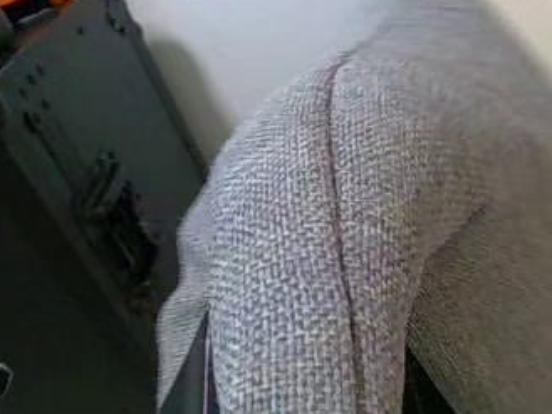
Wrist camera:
Which of these is closer to the viewer: the spot at pixel x=128, y=41 or the spot at pixel x=302, y=307?
=> the spot at pixel x=302, y=307
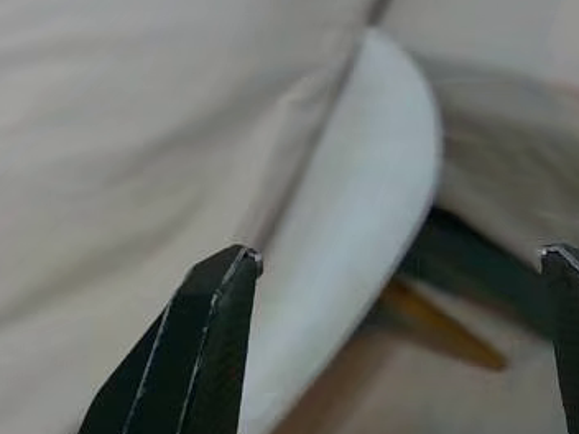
Which of these is closer to the viewer: the spot at pixel x=20, y=212 or the spot at pixel x=514, y=5?
=> the spot at pixel x=20, y=212
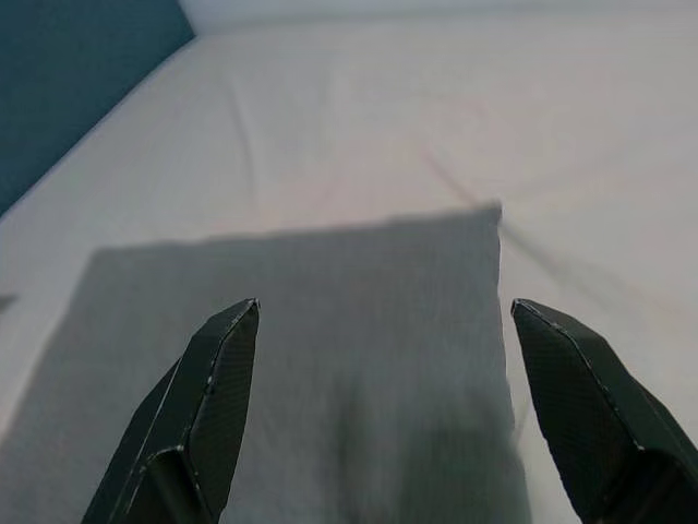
Which of these is closer to the viewer: the pillow @ x=326, y=360 or the spot at pixel x=677, y=278?
=> the pillow @ x=326, y=360
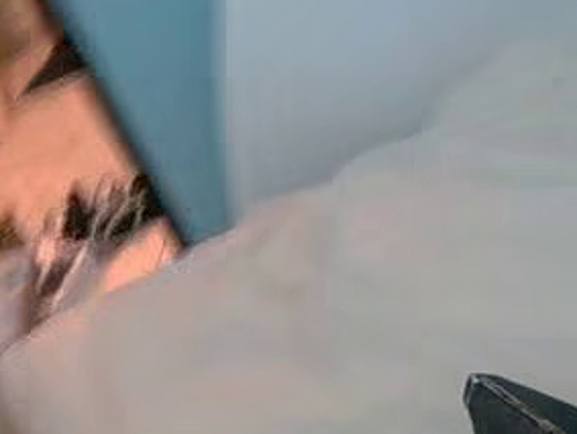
Which of these is closer to the viewer: the spot at pixel x=484, y=420 or the spot at pixel x=510, y=66?
=> the spot at pixel x=484, y=420
